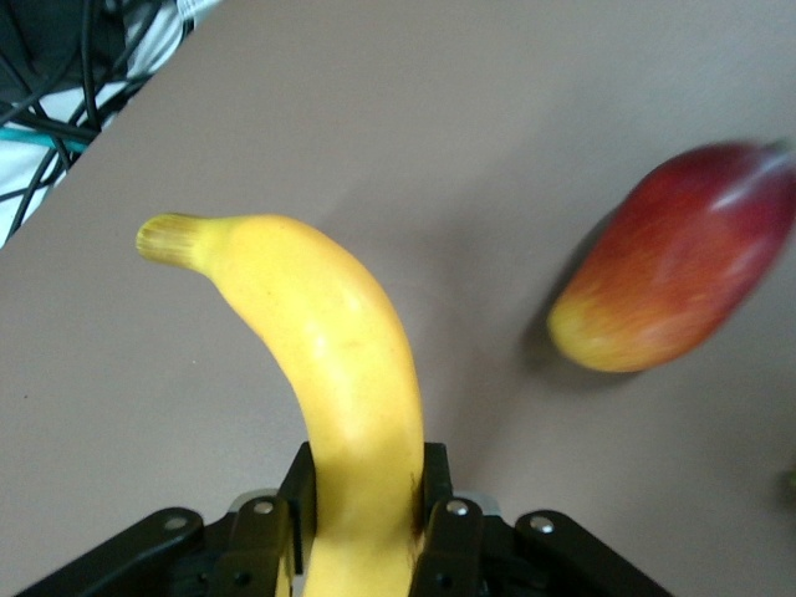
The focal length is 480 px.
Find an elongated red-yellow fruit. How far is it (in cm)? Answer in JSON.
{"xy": [678, 280], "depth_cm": 19.1}
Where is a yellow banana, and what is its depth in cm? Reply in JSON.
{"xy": [336, 361], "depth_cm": 13.3}
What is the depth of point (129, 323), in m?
0.296
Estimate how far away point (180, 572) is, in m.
0.104
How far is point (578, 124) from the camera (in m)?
0.252
